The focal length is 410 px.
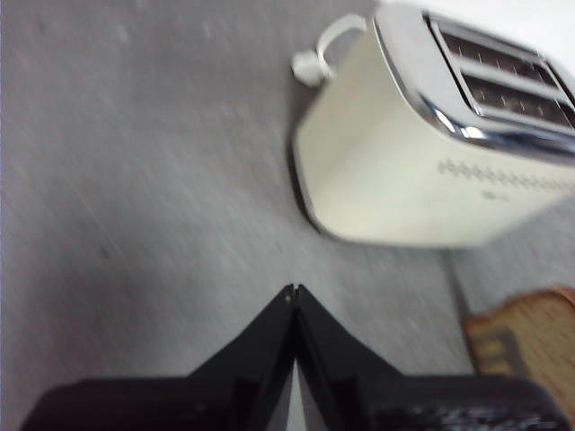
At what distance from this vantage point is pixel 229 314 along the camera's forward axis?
12.91 inches

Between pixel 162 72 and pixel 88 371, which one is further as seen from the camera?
pixel 162 72

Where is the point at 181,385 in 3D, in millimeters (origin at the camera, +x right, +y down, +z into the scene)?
(-15, 23, 56)

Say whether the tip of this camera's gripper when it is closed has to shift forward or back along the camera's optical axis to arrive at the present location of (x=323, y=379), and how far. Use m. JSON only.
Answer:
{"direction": "back", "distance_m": 0.045}

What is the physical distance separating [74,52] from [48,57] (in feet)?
0.08

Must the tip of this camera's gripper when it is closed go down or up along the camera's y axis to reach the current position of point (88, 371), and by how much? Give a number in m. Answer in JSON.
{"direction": "down", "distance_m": 0.072}

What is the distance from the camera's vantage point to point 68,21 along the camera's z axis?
410mm

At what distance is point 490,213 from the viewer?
0.39 m

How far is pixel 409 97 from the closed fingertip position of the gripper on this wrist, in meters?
0.20

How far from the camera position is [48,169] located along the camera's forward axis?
325mm

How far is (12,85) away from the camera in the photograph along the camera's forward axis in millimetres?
348

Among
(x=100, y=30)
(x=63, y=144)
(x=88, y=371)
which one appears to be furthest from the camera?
(x=100, y=30)

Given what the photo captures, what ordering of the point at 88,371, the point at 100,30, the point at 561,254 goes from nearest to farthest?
the point at 88,371 < the point at 100,30 < the point at 561,254

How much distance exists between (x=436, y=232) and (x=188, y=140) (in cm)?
25.9

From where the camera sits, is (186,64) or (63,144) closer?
(63,144)

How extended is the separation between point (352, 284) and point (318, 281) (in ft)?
0.12

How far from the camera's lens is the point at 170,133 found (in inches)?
15.48

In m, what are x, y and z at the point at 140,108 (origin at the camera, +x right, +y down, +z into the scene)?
(-0.147, -0.104, 0.393)

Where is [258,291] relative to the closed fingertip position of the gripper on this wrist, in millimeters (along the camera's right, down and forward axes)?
(-32, 35, 225)

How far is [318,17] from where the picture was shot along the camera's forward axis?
619mm

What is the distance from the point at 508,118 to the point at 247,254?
0.23 m

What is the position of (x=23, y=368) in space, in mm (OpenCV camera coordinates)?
(-169, 95, 255)

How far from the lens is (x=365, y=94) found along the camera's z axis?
31.2cm

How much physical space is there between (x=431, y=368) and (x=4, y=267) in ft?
1.19

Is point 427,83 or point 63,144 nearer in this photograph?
point 427,83

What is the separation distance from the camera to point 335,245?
40.9 cm

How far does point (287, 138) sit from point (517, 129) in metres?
0.23
